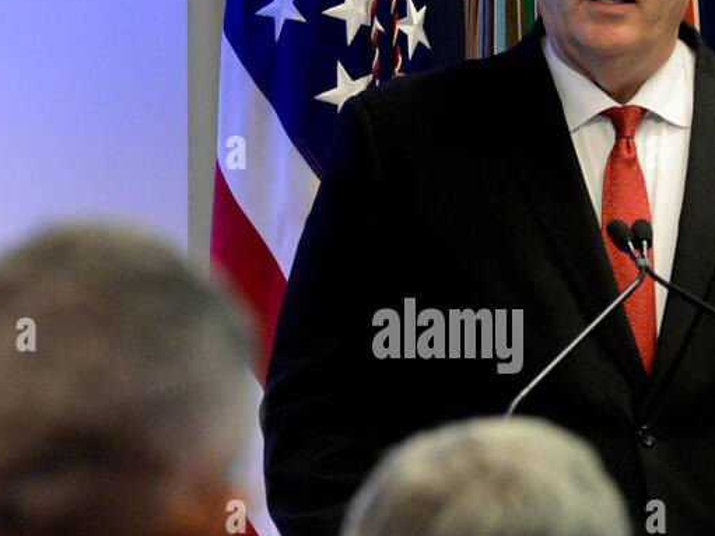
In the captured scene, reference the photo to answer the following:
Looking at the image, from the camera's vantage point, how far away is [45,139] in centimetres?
935

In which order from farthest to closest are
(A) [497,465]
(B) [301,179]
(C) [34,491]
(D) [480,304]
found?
(B) [301,179] > (D) [480,304] > (A) [497,465] > (C) [34,491]

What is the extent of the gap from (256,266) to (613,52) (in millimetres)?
2473

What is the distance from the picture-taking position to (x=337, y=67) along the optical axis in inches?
319

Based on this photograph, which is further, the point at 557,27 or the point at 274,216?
the point at 274,216

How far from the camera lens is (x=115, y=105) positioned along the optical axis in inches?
366

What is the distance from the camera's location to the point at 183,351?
1895 millimetres

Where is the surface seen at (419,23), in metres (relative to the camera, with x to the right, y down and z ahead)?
(0.13, -0.50, 8.31)

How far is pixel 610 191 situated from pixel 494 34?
2282 mm

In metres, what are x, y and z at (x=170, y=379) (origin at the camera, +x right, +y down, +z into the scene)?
(-0.09, 0.05, 1.87)

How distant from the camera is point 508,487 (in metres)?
2.37

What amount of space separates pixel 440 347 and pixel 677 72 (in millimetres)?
862

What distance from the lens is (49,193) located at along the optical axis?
9.31 metres

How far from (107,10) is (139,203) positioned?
455 mm

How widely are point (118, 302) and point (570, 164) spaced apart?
3736 mm

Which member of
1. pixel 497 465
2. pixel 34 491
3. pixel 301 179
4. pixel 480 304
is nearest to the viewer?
pixel 34 491

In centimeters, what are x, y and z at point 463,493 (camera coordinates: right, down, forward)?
(6, 13, 236)

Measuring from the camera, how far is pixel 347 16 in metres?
8.09

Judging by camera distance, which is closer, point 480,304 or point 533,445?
point 533,445

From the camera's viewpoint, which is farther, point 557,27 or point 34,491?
point 557,27

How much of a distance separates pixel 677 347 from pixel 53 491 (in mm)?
3604

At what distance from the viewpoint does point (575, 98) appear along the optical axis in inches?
228

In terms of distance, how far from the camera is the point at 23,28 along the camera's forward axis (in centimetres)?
936
